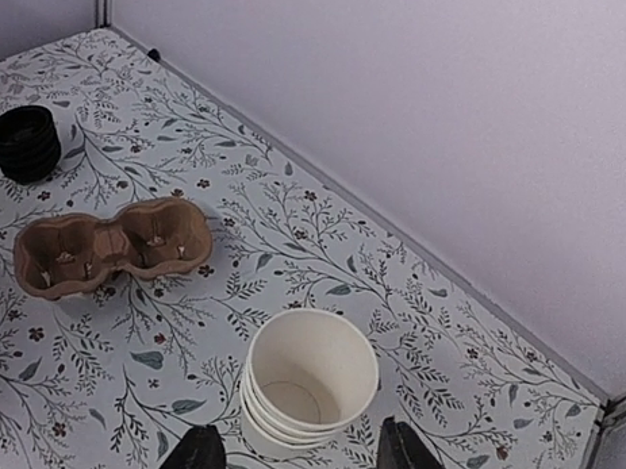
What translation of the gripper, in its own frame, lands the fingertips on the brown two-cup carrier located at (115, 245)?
Left: 182 millimetres, down: 139 millimetres, forward: 332 millimetres.
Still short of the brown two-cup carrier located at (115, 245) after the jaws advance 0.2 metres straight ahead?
Yes.
